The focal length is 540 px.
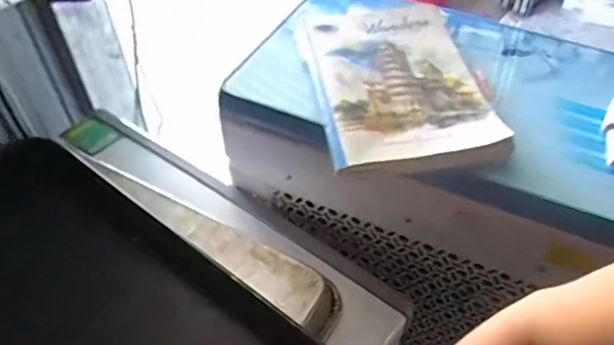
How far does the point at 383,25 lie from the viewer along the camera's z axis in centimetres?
65.7

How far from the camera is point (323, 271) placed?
62.0cm

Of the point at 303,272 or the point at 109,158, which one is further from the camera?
the point at 109,158

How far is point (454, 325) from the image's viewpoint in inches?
27.72

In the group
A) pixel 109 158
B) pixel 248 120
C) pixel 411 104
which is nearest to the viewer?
pixel 411 104

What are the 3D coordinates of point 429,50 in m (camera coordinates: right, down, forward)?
(0.139, -0.137, 0.619)

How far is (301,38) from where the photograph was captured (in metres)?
0.64

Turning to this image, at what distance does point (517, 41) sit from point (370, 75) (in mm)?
204

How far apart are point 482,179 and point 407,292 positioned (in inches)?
9.92

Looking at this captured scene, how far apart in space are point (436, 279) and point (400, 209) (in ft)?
0.42

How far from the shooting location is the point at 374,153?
501 mm

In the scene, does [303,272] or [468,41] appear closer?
[303,272]

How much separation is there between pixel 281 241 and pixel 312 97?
174 mm

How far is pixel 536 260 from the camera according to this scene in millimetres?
535

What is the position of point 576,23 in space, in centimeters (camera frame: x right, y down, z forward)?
(126.4, -69.7, 251.9)

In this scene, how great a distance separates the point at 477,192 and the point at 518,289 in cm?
15.1

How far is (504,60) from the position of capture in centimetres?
62.8

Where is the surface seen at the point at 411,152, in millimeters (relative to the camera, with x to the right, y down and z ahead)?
(98, -18, 501)

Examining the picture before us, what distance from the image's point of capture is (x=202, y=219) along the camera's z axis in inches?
23.98

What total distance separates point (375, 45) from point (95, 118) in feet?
1.37

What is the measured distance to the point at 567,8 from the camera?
2.50m

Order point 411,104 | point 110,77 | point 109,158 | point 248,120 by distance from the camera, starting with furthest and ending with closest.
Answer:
1. point 110,77
2. point 109,158
3. point 248,120
4. point 411,104

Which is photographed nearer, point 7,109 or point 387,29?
point 387,29
